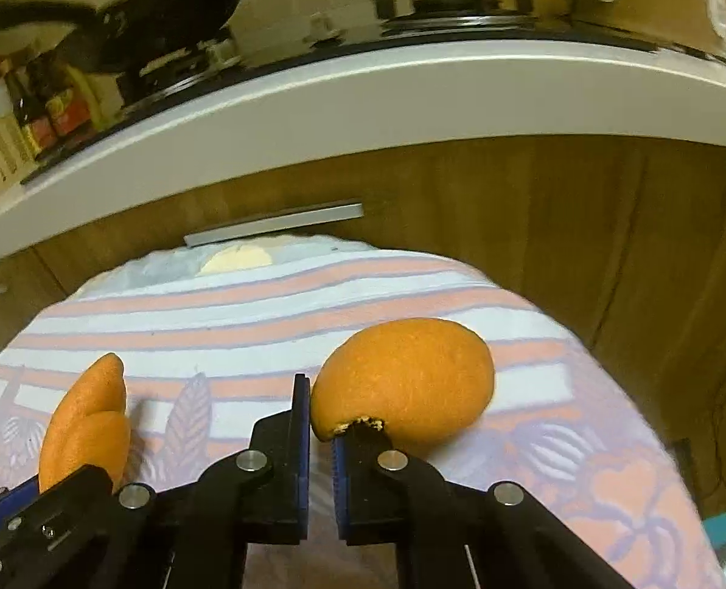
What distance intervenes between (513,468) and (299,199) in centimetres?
21.2

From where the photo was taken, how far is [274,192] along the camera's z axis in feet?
0.822

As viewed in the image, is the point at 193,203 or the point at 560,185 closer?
the point at 560,185

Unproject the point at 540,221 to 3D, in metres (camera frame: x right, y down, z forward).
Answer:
(0.135, -0.055, 0.258)

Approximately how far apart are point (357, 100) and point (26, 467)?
0.310 m

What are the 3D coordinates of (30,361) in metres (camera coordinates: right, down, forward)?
(-0.270, 0.056, 0.214)

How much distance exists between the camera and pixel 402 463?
0.265 ft

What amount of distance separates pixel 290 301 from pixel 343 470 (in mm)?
138

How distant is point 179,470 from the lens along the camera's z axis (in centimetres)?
14.6

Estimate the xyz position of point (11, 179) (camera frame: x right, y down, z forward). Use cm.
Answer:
(-67.8, -23.5, 46.2)

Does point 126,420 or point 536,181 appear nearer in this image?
point 126,420

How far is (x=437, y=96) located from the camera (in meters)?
0.190

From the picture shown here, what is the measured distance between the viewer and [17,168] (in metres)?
0.476

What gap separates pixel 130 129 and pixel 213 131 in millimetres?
126

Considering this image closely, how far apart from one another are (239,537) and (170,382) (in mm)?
151

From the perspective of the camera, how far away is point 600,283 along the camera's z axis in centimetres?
29.6

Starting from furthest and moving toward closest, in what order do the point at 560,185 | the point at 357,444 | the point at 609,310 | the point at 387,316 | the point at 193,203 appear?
the point at 609,310, the point at 193,203, the point at 560,185, the point at 387,316, the point at 357,444

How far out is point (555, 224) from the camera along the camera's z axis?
0.258 m

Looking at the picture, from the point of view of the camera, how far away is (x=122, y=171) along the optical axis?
223 millimetres

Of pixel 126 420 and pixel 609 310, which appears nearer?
pixel 126 420

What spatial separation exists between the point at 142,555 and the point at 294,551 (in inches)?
3.32

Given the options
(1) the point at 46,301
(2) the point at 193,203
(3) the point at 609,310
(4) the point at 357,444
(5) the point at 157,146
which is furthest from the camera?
(1) the point at 46,301

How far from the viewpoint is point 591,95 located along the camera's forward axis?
176 millimetres
